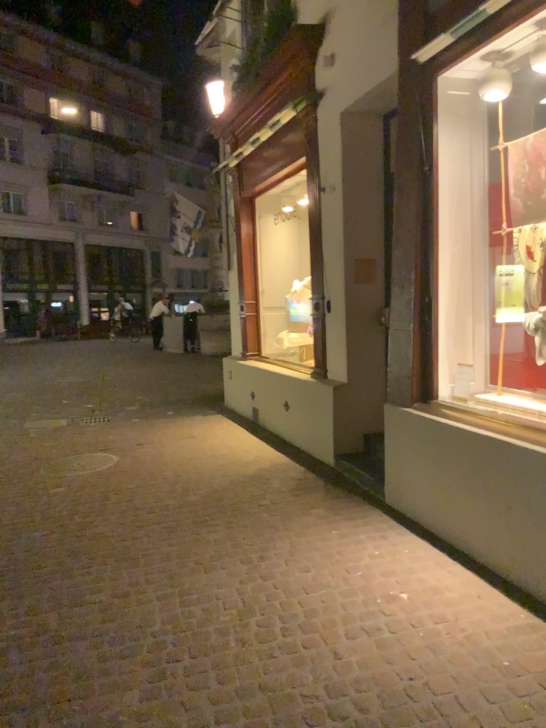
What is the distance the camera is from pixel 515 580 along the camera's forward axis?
292 centimetres

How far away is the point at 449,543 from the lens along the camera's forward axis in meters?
3.44

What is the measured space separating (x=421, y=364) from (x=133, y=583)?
218cm

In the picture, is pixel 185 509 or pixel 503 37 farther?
pixel 185 509

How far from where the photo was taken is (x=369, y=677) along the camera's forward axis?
231cm

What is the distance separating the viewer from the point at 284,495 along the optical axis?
4.45 meters

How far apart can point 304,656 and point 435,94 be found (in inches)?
127

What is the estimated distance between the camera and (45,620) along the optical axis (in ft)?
9.52

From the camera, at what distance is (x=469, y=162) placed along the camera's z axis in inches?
146

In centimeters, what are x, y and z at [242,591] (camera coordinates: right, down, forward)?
(-15, 119, 303)

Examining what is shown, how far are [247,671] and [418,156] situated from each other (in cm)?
301

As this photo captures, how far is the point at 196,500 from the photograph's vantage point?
4.43 meters

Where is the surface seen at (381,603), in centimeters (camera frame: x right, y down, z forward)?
(51, 116, 282)

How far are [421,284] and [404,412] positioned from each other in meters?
0.82

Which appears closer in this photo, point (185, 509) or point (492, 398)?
point (492, 398)

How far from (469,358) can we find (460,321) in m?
0.24

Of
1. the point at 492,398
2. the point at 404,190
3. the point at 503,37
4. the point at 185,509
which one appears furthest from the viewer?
the point at 185,509

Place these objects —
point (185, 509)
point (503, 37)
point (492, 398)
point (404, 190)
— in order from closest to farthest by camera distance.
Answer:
point (503, 37)
point (492, 398)
point (404, 190)
point (185, 509)

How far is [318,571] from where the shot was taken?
125 inches

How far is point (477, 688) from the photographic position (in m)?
2.20

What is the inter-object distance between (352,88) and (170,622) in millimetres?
3860

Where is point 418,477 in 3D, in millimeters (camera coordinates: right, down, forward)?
(919, 765, 3775)
